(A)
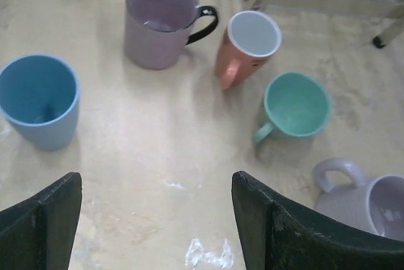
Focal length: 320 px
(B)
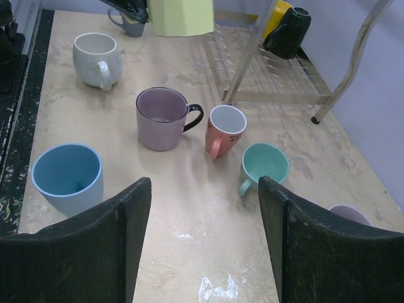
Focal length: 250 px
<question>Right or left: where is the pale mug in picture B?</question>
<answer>Left.</answer>
